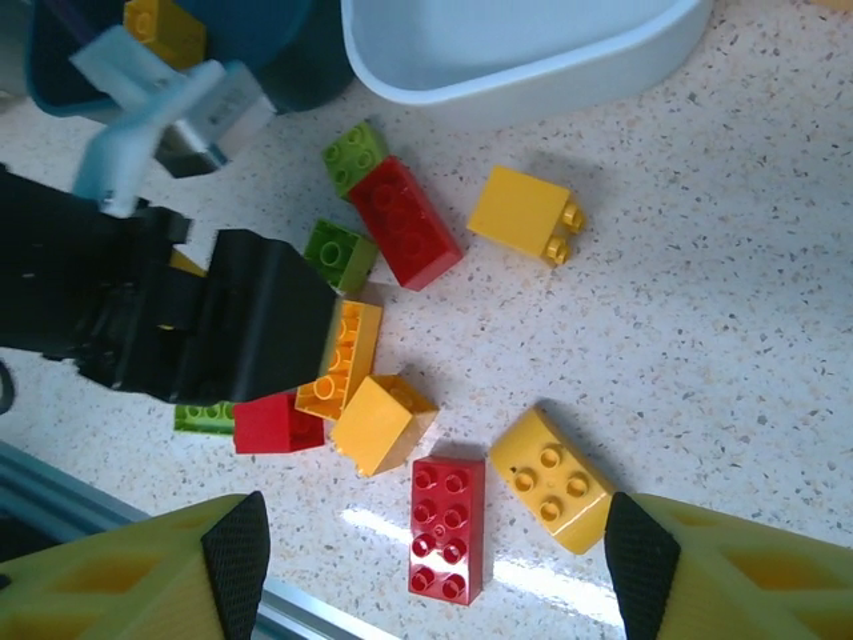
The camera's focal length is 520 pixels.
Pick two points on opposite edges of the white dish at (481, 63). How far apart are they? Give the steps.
True size ≈ 14.4 cm
Edges: (352, 64), (680, 64)
Size in the image = 680 - 352 = 328 px
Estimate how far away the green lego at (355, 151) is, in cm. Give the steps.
True size ≈ 3.5 cm
Edges: (332, 178), (375, 131)
Size in the image = √((375 - 332)² + (178 - 131)²) = 64 px
Distance = focal length · true size / size in the image = 520 · 3.5 / 64 = 28.4 cm
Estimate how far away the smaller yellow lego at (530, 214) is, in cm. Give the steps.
True size ≈ 4.5 cm
Edges: (483, 192), (572, 234)
Size in the image = √((572 - 483)² + (234 - 192)²) = 98 px
Distance = focal length · true size / size in the image = 520 · 4.5 / 98 = 23.9 cm
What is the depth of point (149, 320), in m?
0.161
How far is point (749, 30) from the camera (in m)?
0.225
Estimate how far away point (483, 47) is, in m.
0.275
